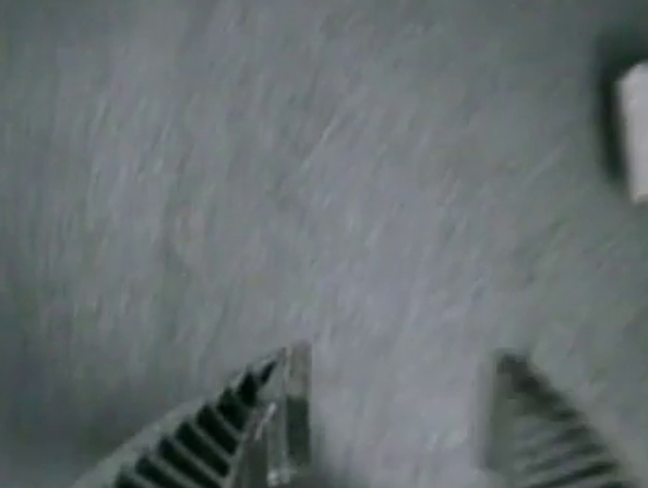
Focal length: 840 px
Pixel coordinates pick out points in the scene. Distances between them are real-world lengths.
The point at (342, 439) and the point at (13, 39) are 149 millimeters apart.
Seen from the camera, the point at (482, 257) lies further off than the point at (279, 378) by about 120 millimeters.
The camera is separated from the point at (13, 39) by 233 millimeters.
